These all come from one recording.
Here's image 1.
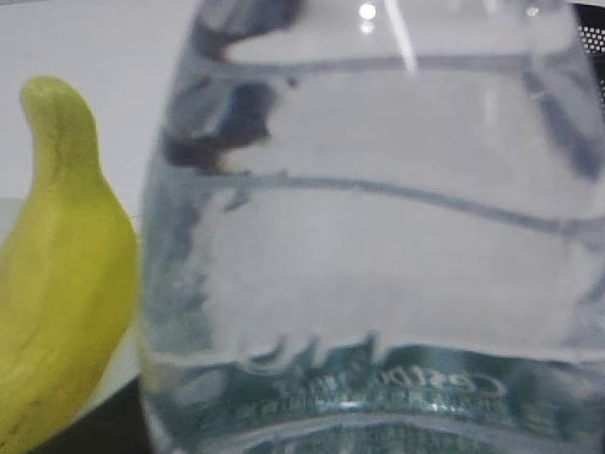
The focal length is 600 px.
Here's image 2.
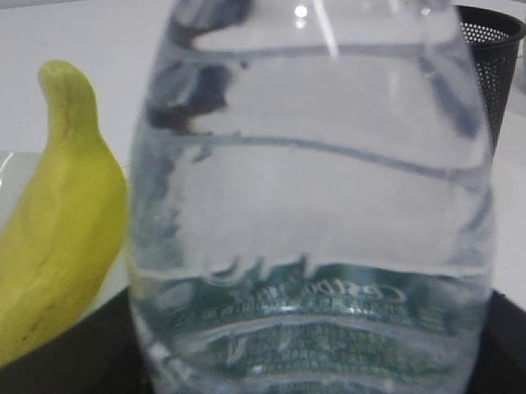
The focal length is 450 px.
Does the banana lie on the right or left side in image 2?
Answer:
left
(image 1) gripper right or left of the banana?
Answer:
right
